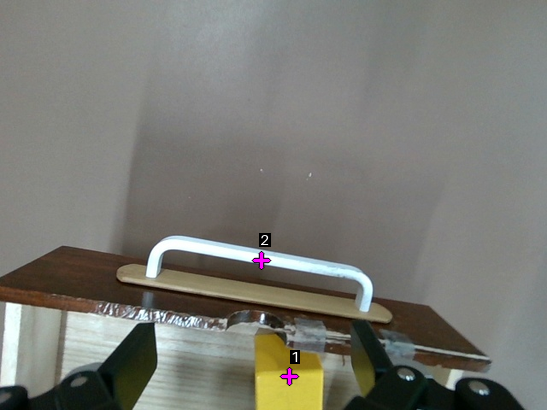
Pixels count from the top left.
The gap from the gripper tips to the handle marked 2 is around 7.4cm.
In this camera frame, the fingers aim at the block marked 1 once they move down.
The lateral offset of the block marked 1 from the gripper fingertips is 2.1cm right.
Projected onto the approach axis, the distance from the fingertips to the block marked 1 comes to 5.9cm.
